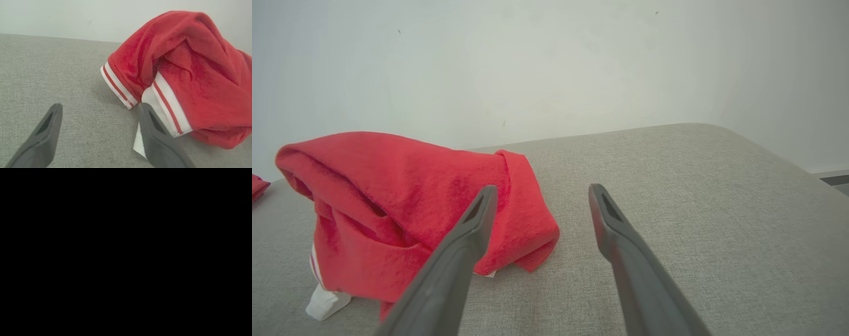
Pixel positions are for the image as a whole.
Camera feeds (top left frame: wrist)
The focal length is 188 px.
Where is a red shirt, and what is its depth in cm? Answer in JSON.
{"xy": [198, 72], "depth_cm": 19.1}
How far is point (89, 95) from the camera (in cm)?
25.0
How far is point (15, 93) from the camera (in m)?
0.22
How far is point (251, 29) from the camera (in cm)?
80.7
